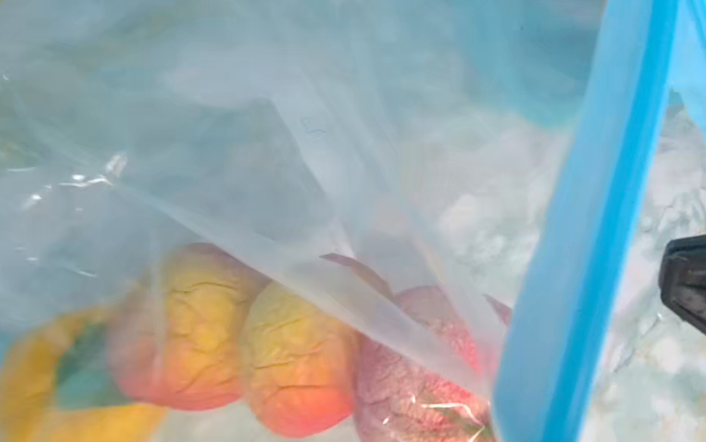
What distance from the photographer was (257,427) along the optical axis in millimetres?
354

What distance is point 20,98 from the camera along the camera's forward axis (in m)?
0.35

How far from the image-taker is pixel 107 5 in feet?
1.19

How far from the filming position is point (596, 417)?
401mm

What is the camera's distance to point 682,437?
415 millimetres

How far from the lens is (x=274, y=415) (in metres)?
0.32

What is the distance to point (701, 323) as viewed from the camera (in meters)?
0.13
